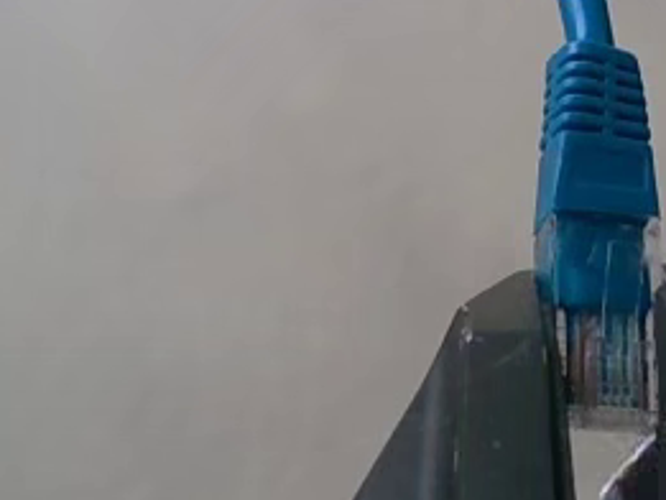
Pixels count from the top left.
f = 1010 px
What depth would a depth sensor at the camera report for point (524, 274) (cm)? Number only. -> 9.2
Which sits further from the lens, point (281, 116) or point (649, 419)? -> point (281, 116)
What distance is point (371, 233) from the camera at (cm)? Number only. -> 15.9
